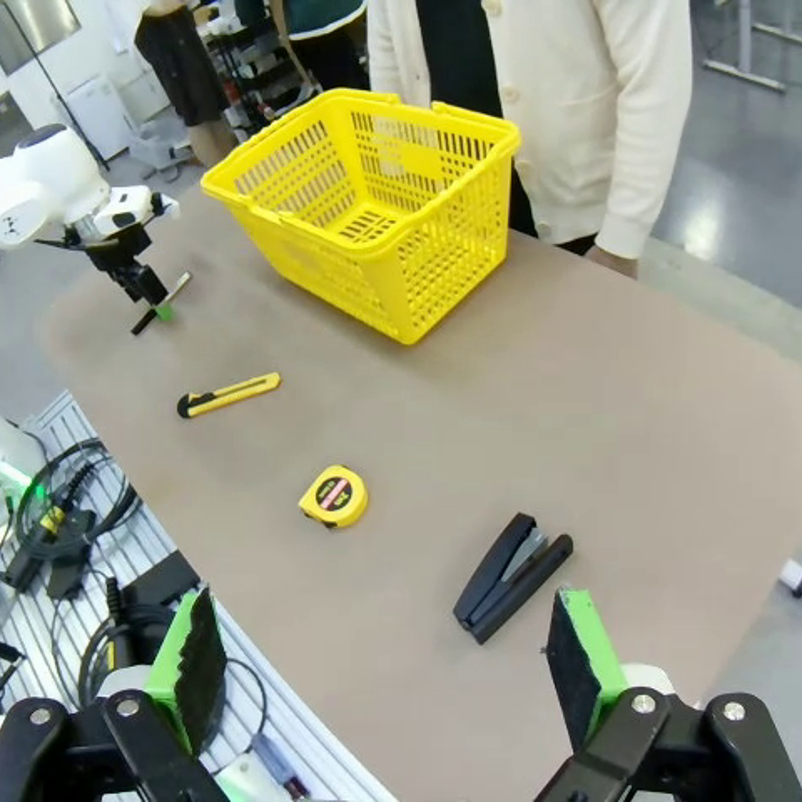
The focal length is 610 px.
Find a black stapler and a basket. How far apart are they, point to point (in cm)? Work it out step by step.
Black stapler: pixel (520, 560), depth ≈ 51.2 cm
Basket: pixel (371, 199), depth ≈ 89.5 cm
Gap in the image plane ≈ 47.8 cm
Depth gap = 89.5 − 51.2 = 38.3 cm
Distance = √(gap in the image plane² + depth gap²) = √(47.8² + 38.3²) = 61.3 cm
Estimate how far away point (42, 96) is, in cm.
341.1
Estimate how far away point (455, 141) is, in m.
0.687
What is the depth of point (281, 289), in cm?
85.5
